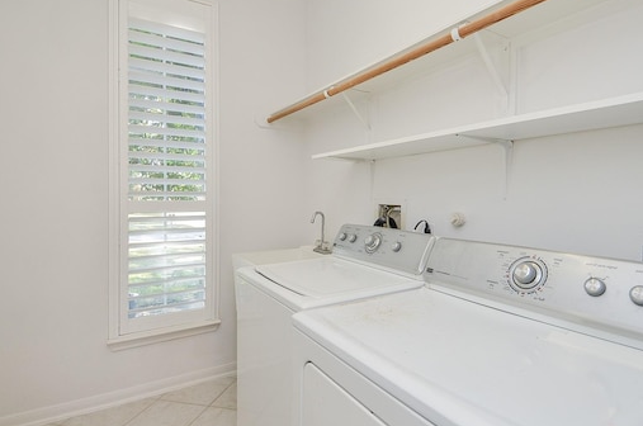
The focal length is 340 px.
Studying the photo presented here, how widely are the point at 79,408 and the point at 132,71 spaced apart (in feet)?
6.70

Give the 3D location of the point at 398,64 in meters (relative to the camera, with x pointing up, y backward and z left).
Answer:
(0.65, -1.44, -0.34)

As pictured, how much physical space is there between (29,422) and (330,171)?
2251 millimetres

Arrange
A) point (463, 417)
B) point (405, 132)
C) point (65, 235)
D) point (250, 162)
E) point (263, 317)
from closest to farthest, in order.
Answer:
point (463, 417) → point (263, 317) → point (405, 132) → point (65, 235) → point (250, 162)

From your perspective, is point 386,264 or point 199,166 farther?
point 199,166

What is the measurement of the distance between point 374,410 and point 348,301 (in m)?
0.42

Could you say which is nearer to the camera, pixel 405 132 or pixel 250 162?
pixel 405 132

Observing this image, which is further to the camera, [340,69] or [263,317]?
[340,69]

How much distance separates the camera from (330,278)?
1.33 metres

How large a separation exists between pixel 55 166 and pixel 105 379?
1.31 metres

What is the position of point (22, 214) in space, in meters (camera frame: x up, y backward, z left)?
(-0.01, -1.97, 1.63)

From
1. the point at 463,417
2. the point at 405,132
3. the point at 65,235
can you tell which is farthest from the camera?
the point at 65,235

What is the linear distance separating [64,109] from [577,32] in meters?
2.51

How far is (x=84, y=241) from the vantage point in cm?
211

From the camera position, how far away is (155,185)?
7.29 ft

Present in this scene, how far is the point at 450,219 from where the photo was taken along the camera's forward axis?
1474 mm

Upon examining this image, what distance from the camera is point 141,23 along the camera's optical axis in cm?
218

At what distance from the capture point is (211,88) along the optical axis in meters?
2.38

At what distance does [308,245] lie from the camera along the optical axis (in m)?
2.63

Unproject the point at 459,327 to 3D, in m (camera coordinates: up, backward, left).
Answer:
(-0.30, -0.86, -0.36)

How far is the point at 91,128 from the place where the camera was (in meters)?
2.10

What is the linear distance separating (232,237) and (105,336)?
3.11ft

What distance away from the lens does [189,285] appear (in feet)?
7.65
